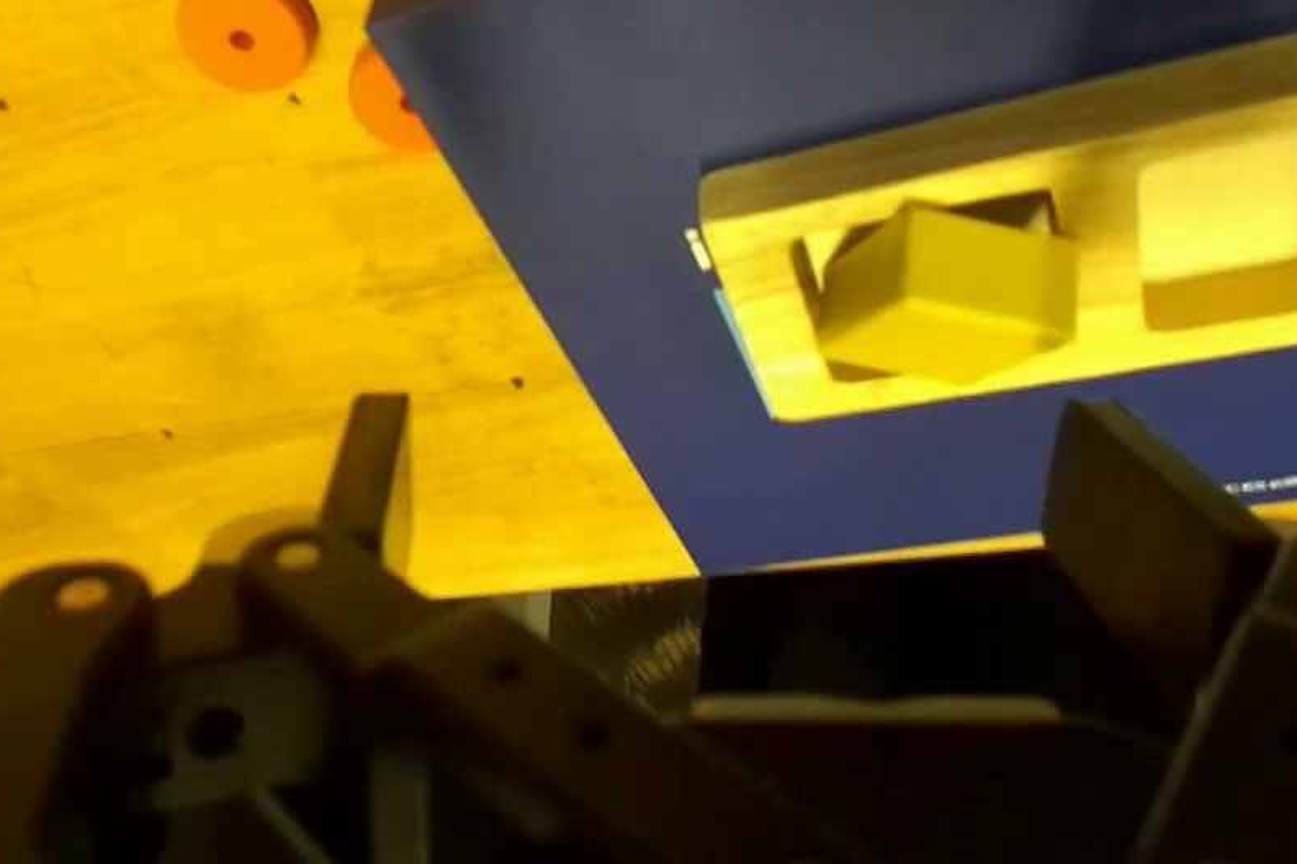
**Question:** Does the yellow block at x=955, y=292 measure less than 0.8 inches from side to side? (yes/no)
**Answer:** No

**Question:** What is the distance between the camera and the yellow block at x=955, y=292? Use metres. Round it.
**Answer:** 0.17 metres

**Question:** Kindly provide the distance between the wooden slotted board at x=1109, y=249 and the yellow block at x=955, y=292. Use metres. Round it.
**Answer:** 0.03 metres

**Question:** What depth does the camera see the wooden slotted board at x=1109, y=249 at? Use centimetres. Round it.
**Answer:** 19 centimetres

